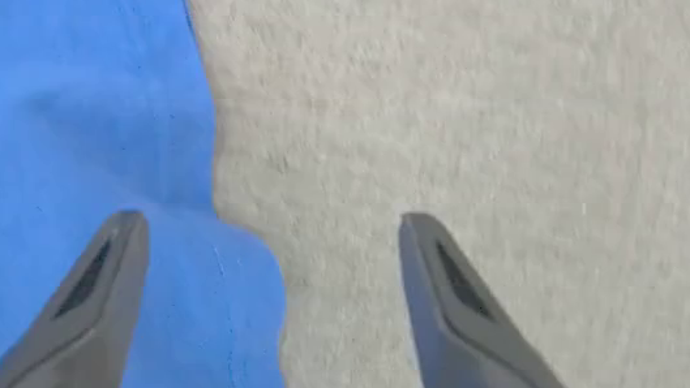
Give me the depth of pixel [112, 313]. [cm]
8.6

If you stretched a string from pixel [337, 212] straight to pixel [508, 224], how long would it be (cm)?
5.6

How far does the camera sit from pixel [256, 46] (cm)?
19.0

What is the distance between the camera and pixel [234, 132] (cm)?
19.0

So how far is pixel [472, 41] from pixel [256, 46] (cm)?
6.9

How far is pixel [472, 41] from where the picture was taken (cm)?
20.6

